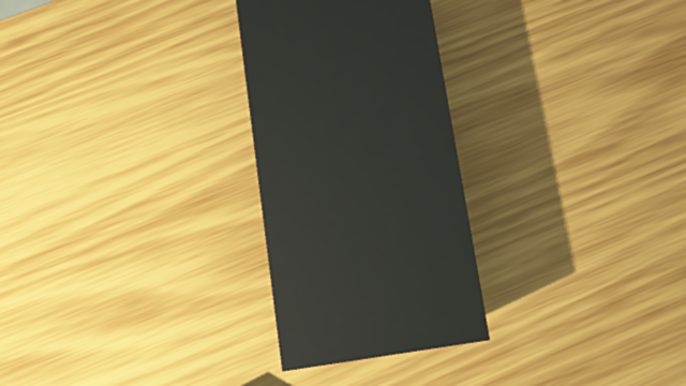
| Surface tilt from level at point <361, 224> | 0 deg |
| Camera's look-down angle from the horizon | 84 deg |
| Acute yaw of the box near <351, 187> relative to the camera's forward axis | 10 deg |
